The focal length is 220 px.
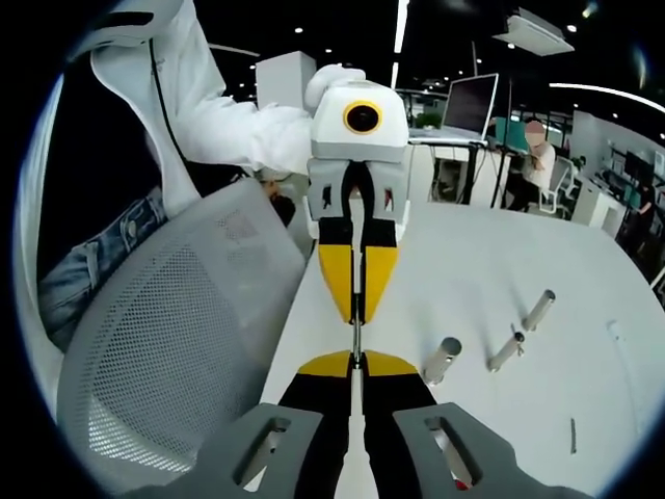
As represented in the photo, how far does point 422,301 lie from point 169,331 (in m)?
0.30

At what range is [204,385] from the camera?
0.17 m

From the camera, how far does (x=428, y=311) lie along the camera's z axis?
26.5 cm

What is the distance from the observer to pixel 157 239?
0.17 meters

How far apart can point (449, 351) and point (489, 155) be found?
81.87 inches

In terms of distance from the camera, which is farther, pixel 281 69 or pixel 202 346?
pixel 281 69

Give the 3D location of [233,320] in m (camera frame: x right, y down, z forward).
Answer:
(-0.136, 0.081, 0.238)

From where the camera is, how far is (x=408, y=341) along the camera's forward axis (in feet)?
0.76

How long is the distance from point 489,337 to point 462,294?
7.9 centimetres

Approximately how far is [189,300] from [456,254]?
1.330ft

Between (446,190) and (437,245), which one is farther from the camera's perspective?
(446,190)

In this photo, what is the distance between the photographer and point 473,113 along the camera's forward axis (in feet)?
1.72

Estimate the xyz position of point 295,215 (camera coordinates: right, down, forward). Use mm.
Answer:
(-207, -163, 904)

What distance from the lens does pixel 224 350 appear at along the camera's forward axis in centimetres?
21.2

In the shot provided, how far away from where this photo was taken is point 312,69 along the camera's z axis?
3408 mm

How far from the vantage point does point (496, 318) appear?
9.45 inches

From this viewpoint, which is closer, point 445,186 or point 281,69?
point 445,186
